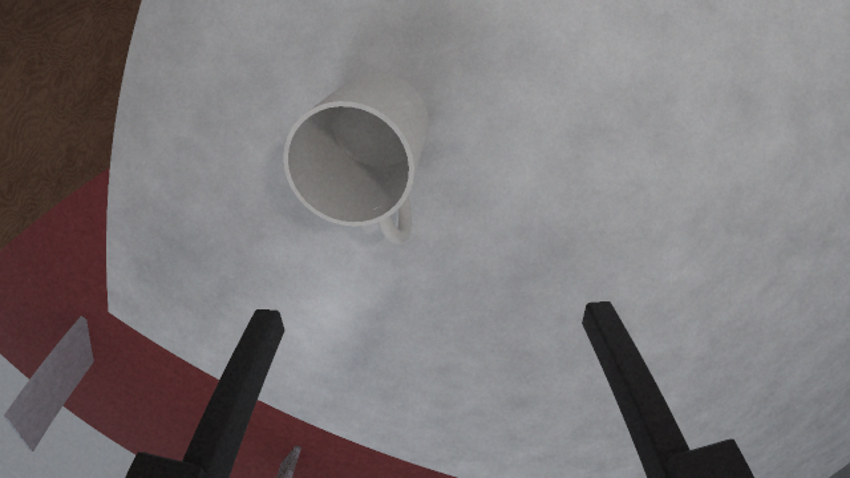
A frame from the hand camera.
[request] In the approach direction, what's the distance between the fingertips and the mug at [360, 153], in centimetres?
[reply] Around 21.1 centimetres to go.
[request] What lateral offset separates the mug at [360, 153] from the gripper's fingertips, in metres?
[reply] 0.055 metres left, more or less.
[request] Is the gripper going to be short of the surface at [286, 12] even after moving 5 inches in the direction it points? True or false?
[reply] True.
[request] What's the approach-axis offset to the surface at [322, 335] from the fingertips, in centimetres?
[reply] 23.9 centimetres along the approach axis.
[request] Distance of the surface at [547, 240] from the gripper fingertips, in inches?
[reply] About 9.7 inches straight-line.
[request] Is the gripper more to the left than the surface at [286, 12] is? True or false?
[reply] False.
